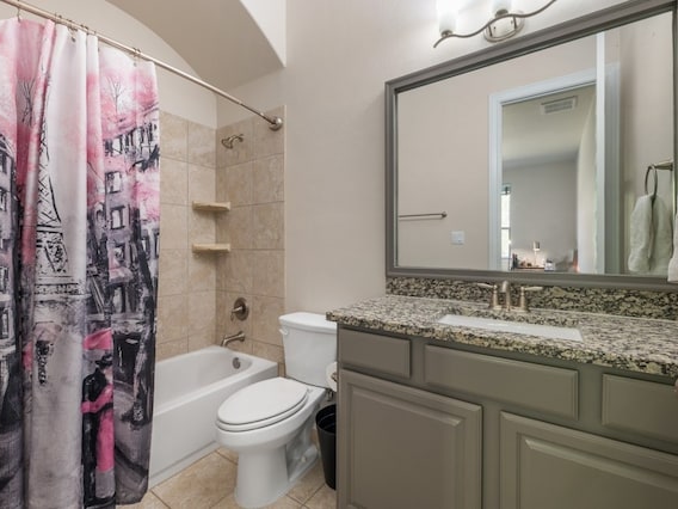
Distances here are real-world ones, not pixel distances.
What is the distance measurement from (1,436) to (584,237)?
2.07 meters

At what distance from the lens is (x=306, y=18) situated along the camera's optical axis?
1925mm

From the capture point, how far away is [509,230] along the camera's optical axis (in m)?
1.32

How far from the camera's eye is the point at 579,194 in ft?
3.83

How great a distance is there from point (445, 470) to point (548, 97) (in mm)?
1427

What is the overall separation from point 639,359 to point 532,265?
595 mm

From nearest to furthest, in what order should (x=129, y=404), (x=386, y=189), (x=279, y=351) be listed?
1. (x=129, y=404)
2. (x=386, y=189)
3. (x=279, y=351)

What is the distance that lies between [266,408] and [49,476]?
711mm

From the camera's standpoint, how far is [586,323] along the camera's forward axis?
1.04m

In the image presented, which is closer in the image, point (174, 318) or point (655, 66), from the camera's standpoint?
point (655, 66)

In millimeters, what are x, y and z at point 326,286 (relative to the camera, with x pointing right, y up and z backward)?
(-69, -187, -1881)

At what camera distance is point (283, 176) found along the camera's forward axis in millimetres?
2050

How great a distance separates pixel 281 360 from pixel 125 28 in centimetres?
227

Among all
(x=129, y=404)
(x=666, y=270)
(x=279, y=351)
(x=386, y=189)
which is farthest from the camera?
(x=279, y=351)

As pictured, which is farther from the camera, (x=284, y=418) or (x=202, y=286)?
(x=202, y=286)

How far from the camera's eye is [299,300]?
201 cm

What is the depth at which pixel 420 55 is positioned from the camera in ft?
4.97

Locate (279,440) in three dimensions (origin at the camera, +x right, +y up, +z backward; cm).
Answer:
(-25, -80, -138)

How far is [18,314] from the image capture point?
1.06 metres

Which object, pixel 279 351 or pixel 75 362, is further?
pixel 279 351

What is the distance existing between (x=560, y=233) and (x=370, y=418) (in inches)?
40.0

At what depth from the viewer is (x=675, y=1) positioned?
3.26 feet

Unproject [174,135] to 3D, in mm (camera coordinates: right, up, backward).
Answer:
(-1107, 806, -2204)
